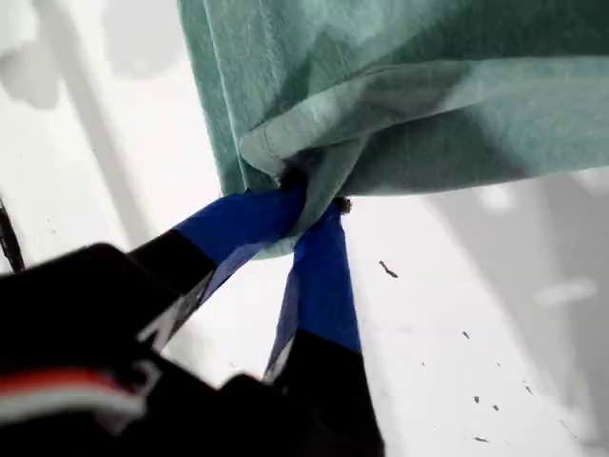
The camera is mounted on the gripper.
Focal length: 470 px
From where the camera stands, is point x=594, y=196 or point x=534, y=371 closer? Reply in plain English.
It's point x=594, y=196.
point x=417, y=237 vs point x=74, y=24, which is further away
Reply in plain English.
Point x=74, y=24 is more distant.
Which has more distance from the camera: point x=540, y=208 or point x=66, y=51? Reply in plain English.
The more distant is point x=66, y=51.
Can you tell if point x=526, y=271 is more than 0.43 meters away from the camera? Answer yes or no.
No
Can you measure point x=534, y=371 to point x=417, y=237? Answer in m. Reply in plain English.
About 0.083 meters, straight-line.
